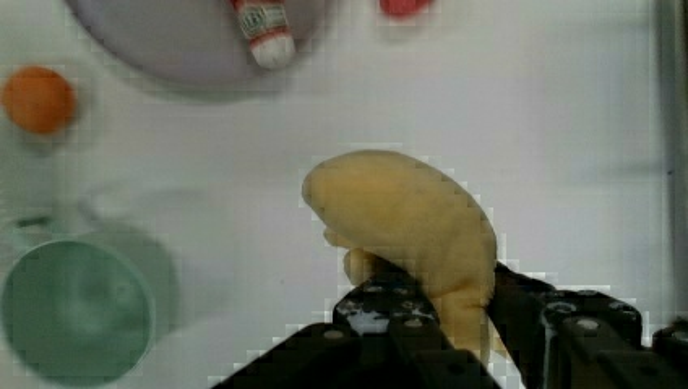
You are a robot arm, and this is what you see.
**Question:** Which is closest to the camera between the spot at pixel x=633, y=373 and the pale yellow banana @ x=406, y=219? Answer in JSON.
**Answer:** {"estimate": "spot at pixel x=633, y=373"}

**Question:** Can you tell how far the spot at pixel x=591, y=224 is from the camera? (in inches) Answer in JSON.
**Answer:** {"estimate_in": 16.8}

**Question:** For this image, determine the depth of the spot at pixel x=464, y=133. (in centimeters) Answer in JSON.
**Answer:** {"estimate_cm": 43.2}

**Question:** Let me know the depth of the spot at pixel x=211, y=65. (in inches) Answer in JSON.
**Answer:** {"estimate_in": 16.8}

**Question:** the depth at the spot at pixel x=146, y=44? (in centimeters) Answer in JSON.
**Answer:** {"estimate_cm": 42.1}

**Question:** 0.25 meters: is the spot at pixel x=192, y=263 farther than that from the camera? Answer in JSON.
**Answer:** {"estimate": true}

